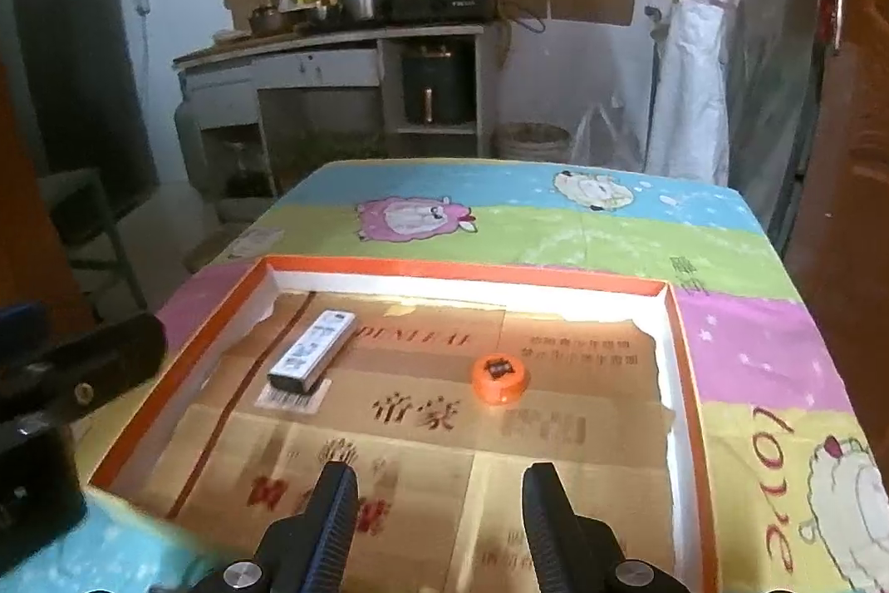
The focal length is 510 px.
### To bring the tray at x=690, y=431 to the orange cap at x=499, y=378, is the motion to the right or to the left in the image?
left

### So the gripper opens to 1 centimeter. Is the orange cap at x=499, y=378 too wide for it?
yes

